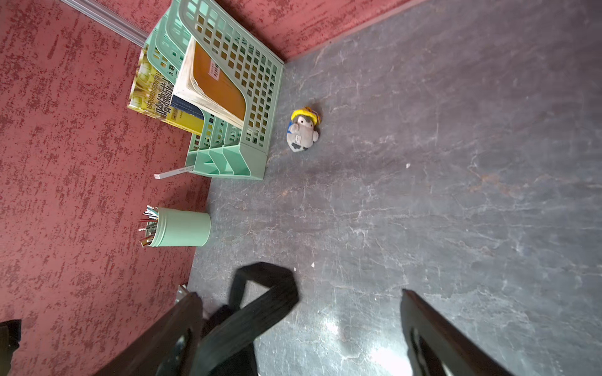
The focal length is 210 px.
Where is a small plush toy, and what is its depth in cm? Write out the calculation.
Position in the image: (302, 136)
Opposite edges: (288, 126), (318, 133)
Size in pixels = sqrt((318 - 288)^2 + (133 - 126)^2) = 31 px
Actual size: about 6.5 cm
Depth = focal length * actual size / size in pixels = 210 * 6.5 / 31 = 44.0 cm
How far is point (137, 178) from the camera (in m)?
0.665
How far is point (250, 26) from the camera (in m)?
0.539
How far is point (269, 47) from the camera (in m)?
0.599
